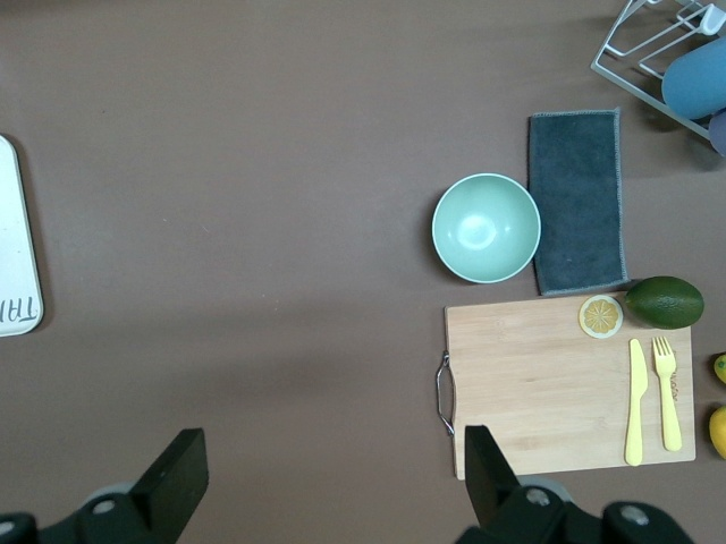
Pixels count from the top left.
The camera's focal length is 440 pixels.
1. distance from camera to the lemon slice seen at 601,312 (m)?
~0.578 m
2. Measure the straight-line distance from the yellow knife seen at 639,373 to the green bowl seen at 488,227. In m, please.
~0.284 m
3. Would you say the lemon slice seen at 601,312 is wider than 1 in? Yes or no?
yes
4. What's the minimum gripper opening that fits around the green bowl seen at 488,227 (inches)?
~5.2 in
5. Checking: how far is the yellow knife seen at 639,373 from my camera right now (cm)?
~58.4 cm
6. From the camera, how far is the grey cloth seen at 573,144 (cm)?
~57.8 cm
